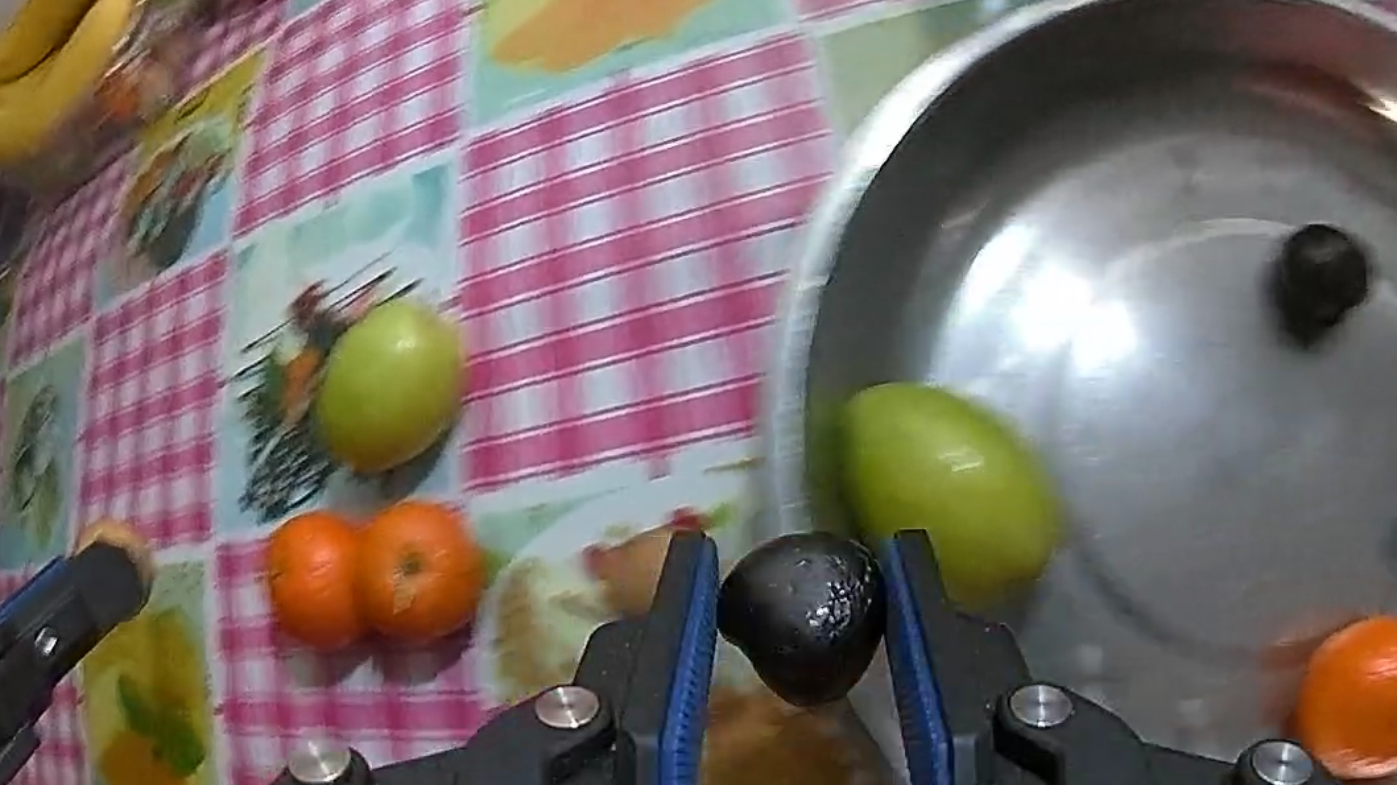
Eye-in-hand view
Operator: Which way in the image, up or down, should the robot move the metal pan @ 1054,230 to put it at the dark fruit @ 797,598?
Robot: down
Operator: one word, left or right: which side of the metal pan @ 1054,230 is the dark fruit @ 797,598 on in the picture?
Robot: left
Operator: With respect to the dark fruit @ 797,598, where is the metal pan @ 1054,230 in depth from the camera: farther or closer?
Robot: farther
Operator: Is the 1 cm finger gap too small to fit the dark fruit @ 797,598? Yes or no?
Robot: Yes
